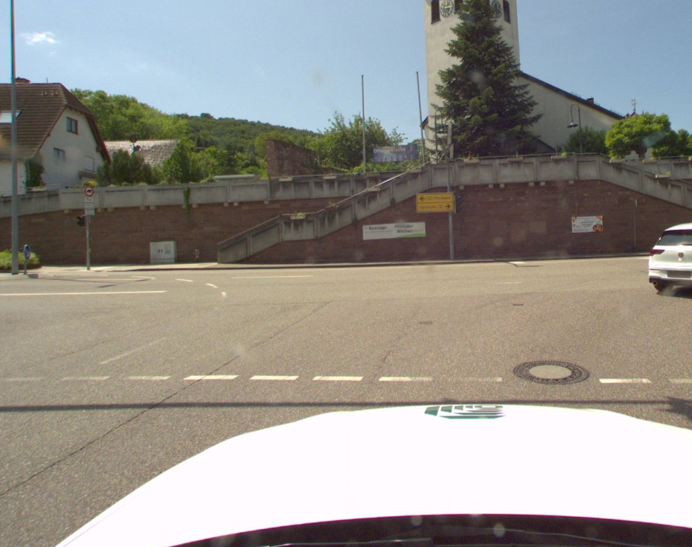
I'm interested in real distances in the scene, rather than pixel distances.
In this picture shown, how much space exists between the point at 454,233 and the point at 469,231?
0.85 metres

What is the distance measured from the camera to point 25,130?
40.4 metres

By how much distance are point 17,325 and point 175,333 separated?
12.1 feet

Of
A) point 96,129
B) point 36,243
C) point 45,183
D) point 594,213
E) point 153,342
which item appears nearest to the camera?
point 153,342

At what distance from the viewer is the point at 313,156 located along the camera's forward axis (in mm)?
40739

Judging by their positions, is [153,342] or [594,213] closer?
[153,342]

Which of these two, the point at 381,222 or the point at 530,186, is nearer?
the point at 530,186

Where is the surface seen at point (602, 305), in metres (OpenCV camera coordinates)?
(4.67, 0.62, 8.03)

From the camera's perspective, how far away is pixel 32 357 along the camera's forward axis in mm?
7299

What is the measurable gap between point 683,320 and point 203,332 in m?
7.36

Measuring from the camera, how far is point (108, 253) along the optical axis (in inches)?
1317

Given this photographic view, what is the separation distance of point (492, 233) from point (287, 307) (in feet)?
57.7

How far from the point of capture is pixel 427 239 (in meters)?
26.1

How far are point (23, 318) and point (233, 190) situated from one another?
21066mm

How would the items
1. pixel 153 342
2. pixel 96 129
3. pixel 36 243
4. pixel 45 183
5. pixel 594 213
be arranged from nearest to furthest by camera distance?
pixel 153 342 < pixel 594 213 < pixel 36 243 < pixel 45 183 < pixel 96 129

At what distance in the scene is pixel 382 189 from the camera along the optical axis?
87.1 ft

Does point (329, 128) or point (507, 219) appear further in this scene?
point (329, 128)

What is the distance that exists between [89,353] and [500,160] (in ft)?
70.9

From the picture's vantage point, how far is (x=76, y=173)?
43.9 meters

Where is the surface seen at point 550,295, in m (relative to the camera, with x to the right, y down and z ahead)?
(4.33, 0.49, 9.52)

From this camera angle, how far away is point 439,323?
24.8ft

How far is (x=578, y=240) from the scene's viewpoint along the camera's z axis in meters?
24.1

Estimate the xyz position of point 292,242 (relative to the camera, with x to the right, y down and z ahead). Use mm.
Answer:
(-2708, -1801, 28198)
